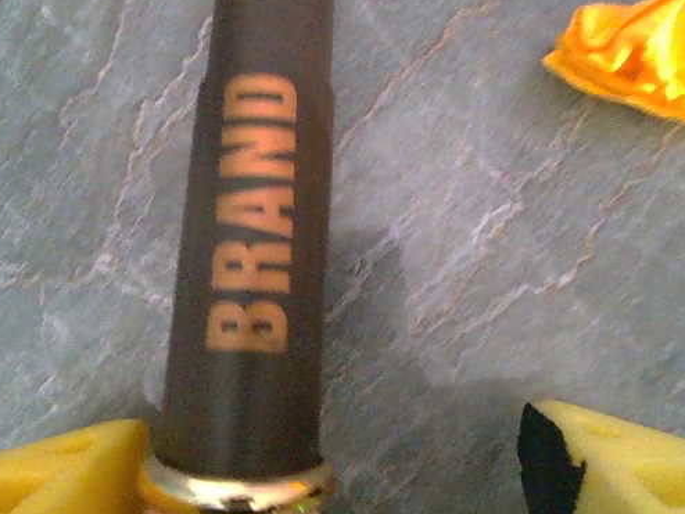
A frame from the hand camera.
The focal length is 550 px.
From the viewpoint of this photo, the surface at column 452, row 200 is 10.4 cm away.
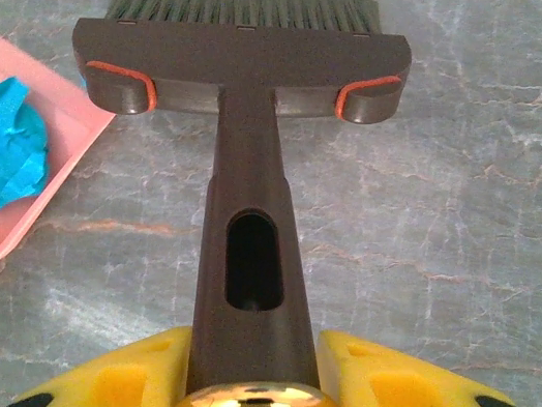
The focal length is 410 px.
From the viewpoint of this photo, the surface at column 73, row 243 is 23.1 cm away.
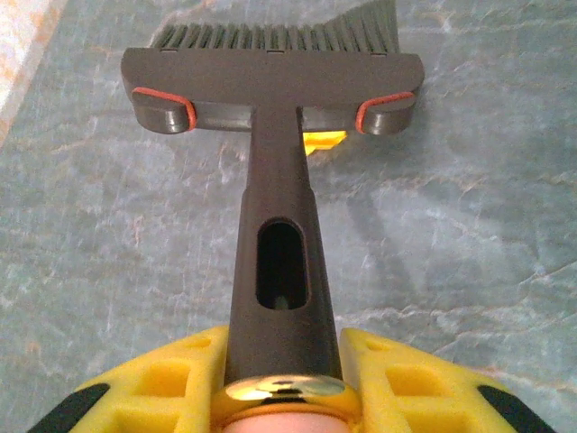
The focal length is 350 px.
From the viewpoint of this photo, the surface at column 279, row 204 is 10.4 cm away.
